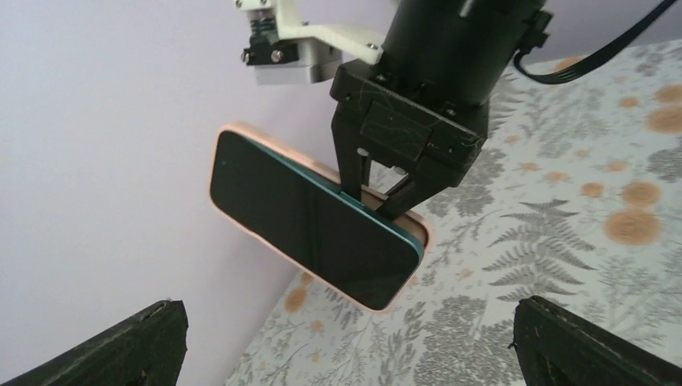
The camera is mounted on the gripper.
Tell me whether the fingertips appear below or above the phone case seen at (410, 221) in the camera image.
below

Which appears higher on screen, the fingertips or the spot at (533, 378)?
the fingertips

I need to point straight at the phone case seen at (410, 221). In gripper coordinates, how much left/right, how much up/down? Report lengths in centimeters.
4 cm to the right, 3 cm down

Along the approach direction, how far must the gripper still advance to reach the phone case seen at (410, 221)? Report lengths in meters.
0.11 m

